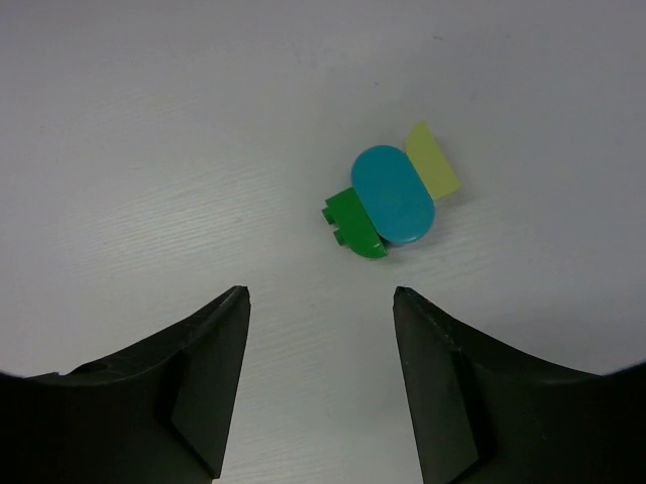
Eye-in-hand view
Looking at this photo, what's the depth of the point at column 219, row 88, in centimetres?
28.8 centimetres
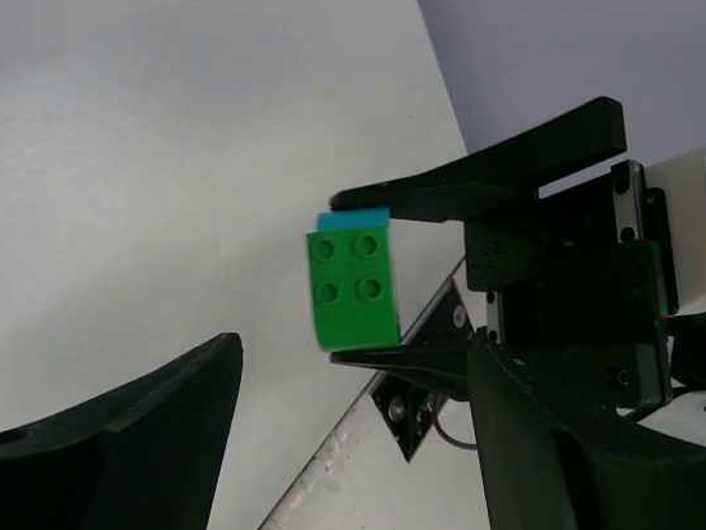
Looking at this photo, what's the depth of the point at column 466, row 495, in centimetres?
69.0 centimetres
